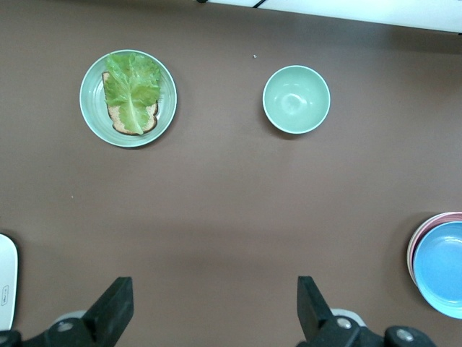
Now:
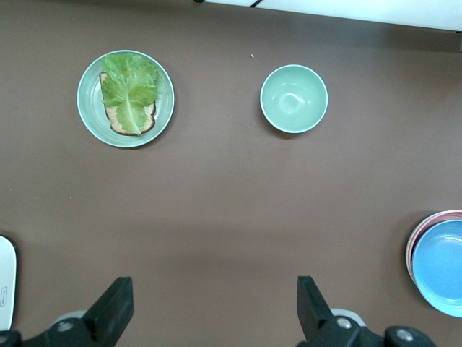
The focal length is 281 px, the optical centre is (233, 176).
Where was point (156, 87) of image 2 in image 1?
[158, 86]
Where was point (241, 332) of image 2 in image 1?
[242, 332]
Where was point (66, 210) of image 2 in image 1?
[67, 209]
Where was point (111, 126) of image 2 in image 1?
[113, 125]
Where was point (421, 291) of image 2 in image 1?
[422, 292]
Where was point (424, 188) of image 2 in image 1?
[426, 189]
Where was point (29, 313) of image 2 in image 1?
[31, 312]
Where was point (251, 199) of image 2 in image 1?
[253, 200]
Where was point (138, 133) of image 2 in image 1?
[141, 133]
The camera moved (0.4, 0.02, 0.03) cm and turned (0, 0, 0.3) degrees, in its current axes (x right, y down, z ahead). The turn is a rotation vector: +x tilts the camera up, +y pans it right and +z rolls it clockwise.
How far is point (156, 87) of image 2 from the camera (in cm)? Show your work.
Same point in image 1: (158, 86)
Lens distortion: small
Corrected for the turn = (158, 86) rotated by (0, 0, -0.3) degrees = (158, 86)
Disparity in x = 158 − 156 = 2 px, too small to triangulate
Depth by eye ≈ 56.9 cm
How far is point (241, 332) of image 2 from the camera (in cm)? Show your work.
Same point in image 1: (242, 332)
Lens distortion: small
Corrected for the turn = (242, 332) rotated by (0, 0, -0.3) degrees = (243, 332)
Disparity in x = 243 − 241 = 2 px, too small to triangulate
Depth by eye ≈ 61.1 cm
